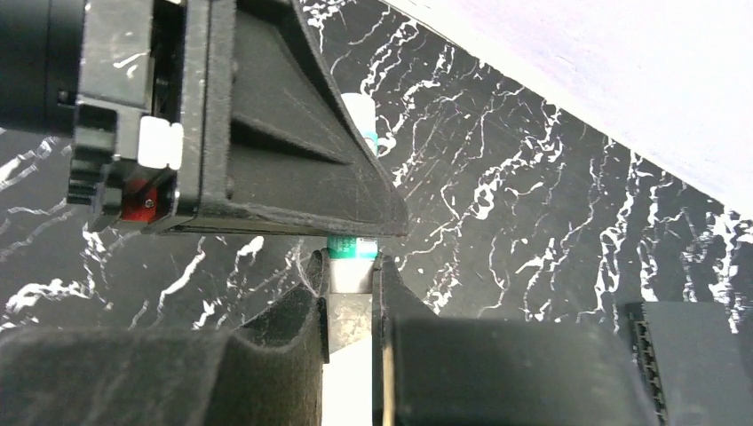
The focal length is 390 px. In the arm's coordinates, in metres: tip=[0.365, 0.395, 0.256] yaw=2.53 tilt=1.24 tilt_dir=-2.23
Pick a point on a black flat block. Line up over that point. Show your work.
Black flat block: at (693, 356)
Spot straight below the gripper: (356, 262)
Error right in the picture ≈ 0.369 m
Error up in the picture ≈ -0.033 m
Picture right, in the arm's axes = (cos(yaw), sin(yaw)) = (cos(2.53), sin(2.53)) = (-0.819, 0.574)
Picture up, in the arm's axes = (-sin(yaw), cos(yaw)) = (-0.574, -0.819)
Move = error right × picture right + error up × picture up = 0.369 × (-0.819, 0.574) + (-0.033) × (-0.574, -0.819) = (-0.283, 0.239) m
New position = tip + move = (0.365, 0.395) + (-0.283, 0.239) = (0.082, 0.634) m
Length of the move = √((-0.283)² + 0.239²) = 0.370 m
Lined up before the move (within 0.02 m)? 0.370 ≥ 0.02, so no
